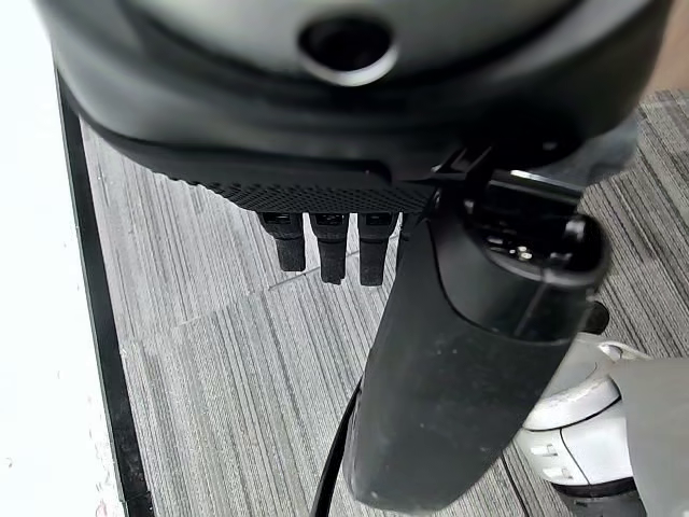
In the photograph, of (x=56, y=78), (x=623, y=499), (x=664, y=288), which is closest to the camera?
(x=623, y=499)

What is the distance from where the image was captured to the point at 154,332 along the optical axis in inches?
26.60

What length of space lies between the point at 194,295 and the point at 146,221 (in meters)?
0.215

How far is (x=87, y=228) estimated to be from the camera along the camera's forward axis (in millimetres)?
742

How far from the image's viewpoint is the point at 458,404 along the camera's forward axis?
0.201 feet

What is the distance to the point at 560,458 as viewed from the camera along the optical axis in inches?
8.53

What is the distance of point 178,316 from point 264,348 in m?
0.203

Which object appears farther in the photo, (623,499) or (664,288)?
(664,288)

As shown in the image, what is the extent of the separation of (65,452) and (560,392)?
0.748 m

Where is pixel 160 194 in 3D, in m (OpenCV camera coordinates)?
(-0.445, -0.171, 0.734)

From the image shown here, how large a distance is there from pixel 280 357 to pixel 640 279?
62.0 centimetres

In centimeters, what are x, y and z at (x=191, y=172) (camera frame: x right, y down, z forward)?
(-3.3, -1.9, 6.4)

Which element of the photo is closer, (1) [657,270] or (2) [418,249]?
(2) [418,249]

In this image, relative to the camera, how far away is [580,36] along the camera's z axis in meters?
0.041

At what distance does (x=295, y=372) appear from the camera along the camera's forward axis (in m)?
0.608

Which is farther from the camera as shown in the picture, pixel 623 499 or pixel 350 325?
pixel 350 325

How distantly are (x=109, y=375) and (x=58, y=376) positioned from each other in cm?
8.9

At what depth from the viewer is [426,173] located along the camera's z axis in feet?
0.198

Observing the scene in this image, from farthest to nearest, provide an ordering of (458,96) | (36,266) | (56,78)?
(56,78), (36,266), (458,96)

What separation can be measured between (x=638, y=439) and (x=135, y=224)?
881mm

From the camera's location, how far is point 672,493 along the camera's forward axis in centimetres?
15.3

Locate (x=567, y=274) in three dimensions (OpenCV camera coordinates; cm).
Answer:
(3.1, 0.1, 4.8)

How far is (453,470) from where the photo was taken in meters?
0.071
